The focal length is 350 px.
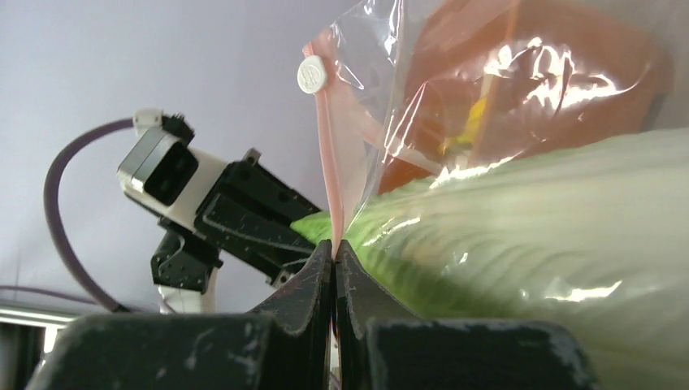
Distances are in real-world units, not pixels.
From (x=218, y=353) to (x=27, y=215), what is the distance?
964 millimetres

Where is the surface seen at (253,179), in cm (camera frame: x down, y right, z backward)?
(-1.4, -6.9, -26.8)

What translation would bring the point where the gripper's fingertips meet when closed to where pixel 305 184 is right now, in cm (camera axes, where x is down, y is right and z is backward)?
(-5.0, -8.1, -62.1)

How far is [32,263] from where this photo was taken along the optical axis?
75.7 cm

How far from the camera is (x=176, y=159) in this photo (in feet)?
0.80

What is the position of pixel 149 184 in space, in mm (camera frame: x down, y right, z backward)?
(-8, -129, -231)

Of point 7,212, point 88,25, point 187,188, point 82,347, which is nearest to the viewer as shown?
point 82,347

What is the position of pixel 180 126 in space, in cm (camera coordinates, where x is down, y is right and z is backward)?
(-4.9, -11.2, -23.9)

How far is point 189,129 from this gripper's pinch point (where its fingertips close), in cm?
15.8

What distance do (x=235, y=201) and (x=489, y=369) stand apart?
252 millimetres

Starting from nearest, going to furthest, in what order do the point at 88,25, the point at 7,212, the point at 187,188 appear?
1. the point at 187,188
2. the point at 88,25
3. the point at 7,212

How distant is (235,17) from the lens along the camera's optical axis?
0.68m

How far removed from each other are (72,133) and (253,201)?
0.67 metres

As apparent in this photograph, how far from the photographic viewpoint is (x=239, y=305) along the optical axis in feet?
2.72

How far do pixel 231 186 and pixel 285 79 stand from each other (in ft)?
1.68

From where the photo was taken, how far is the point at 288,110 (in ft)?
2.40

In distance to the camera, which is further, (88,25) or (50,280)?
(50,280)

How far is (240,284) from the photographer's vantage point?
81.6 centimetres

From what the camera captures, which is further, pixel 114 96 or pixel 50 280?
pixel 50 280

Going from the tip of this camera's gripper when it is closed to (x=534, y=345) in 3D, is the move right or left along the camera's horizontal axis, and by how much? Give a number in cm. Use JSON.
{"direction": "right", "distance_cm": 2.1}

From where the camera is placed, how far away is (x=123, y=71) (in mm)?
688

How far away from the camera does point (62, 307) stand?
0.78 metres

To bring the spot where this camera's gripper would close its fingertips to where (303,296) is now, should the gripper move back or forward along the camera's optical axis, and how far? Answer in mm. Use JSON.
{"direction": "back", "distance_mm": 62}

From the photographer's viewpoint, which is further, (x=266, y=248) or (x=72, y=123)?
(x=72, y=123)

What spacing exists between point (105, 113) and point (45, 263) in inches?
14.30

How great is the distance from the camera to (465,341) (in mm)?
32

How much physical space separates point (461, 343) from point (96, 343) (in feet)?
0.11
